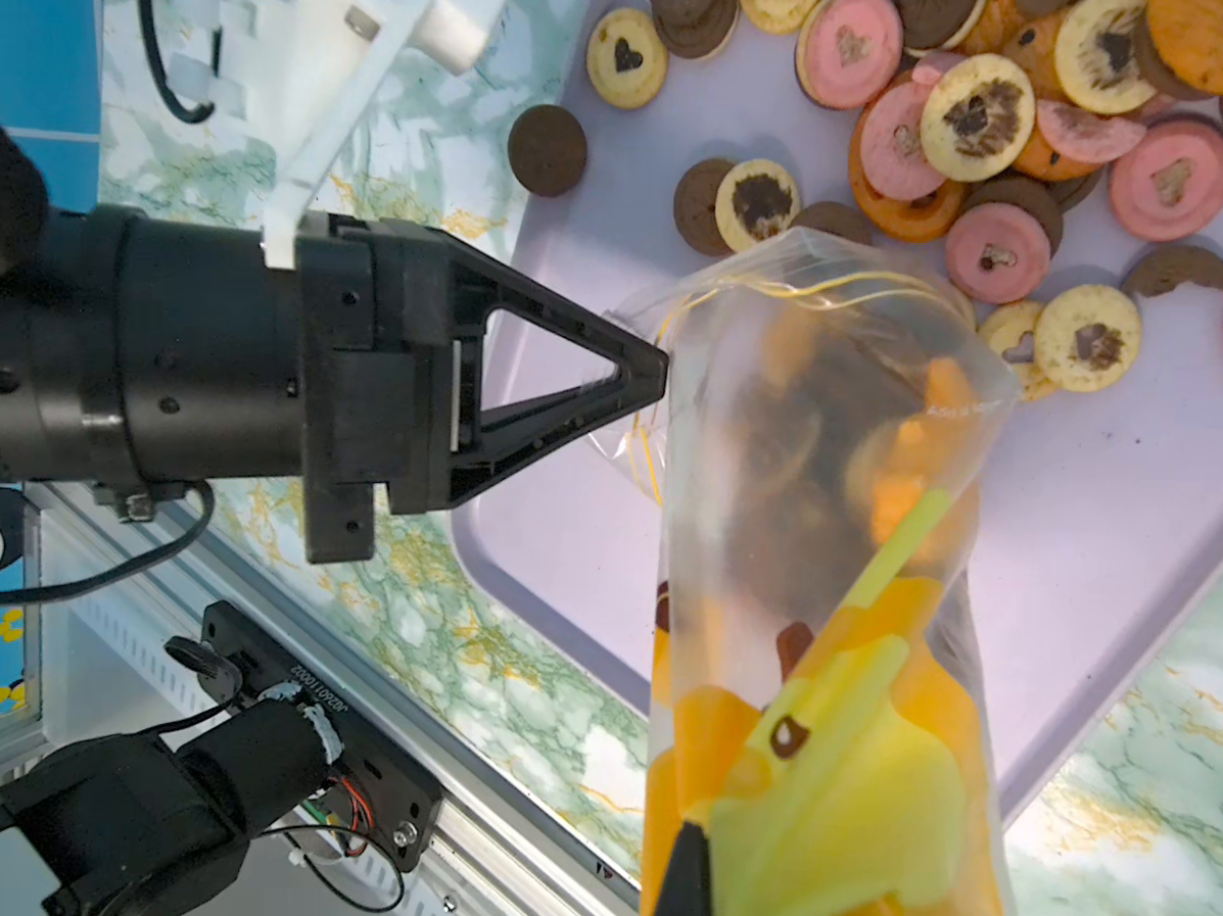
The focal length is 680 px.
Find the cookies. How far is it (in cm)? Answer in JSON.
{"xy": [998, 89], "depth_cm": 19.1}
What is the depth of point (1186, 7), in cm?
17.3
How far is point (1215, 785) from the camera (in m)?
0.230
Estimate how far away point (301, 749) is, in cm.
40.0
